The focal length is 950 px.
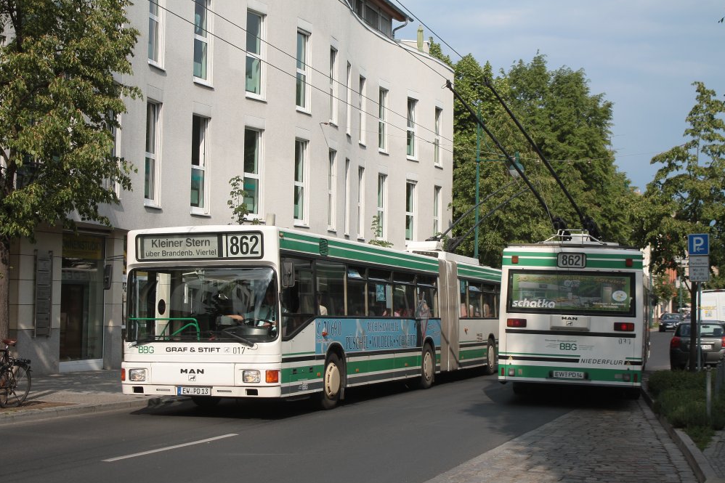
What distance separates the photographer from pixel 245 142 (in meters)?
28.6

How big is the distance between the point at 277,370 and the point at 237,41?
16.3m

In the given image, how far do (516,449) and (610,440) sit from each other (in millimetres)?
1983

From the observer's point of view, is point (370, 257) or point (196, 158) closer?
point (370, 257)

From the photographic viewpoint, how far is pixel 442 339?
22022 mm

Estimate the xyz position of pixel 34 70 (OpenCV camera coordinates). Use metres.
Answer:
(-4.94, -2.58, 14.34)

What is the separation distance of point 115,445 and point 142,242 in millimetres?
4117

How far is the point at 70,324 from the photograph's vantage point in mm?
22785

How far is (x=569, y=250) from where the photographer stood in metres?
17.1

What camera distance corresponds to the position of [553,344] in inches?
666

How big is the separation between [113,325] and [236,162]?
637 cm

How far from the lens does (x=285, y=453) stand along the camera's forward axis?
10.7 meters

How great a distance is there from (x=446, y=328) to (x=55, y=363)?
29.5 feet

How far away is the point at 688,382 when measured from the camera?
1730cm

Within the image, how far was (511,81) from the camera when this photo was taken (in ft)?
187

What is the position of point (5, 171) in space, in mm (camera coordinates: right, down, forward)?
(-5566, -1087, 14839)

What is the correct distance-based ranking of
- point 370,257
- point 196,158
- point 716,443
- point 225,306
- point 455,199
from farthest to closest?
point 455,199, point 196,158, point 370,257, point 225,306, point 716,443

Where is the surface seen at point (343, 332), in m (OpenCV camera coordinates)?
(-0.32, 1.56, 16.40)

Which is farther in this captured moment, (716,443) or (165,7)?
(165,7)

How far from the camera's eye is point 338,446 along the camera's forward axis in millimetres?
11334

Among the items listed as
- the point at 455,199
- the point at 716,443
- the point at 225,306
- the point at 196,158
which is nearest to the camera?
the point at 716,443

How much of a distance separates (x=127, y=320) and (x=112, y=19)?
4876 millimetres
